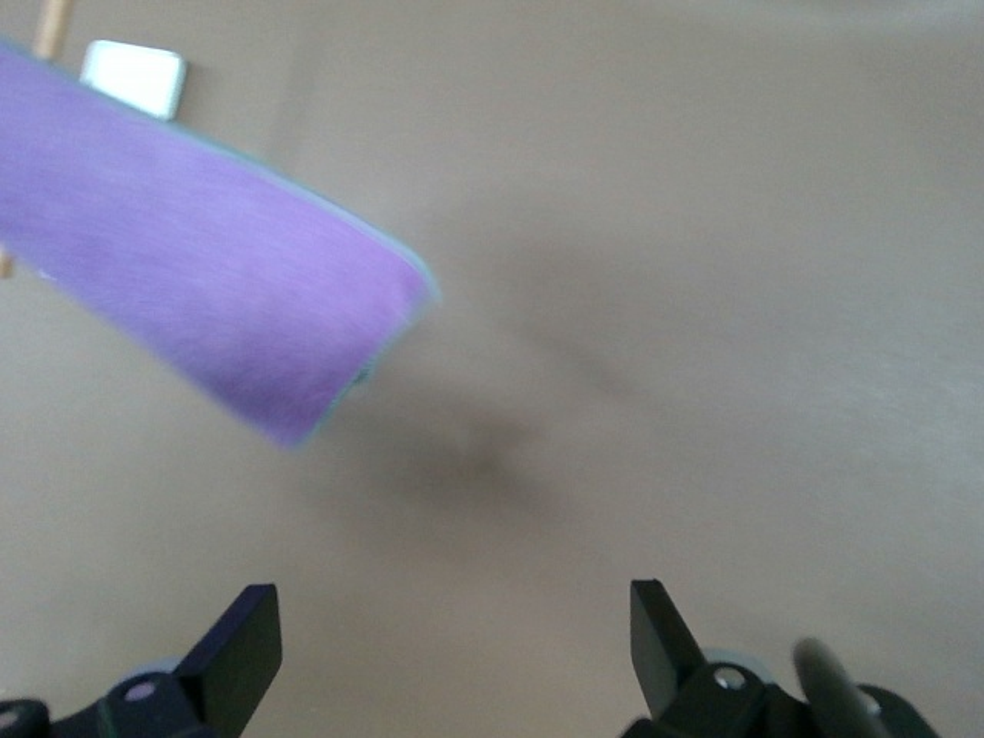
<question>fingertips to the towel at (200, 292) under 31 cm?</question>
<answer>Yes.</answer>
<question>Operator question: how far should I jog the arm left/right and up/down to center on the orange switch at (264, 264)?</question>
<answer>I can't tell, because I don't see any orange switch.</answer>
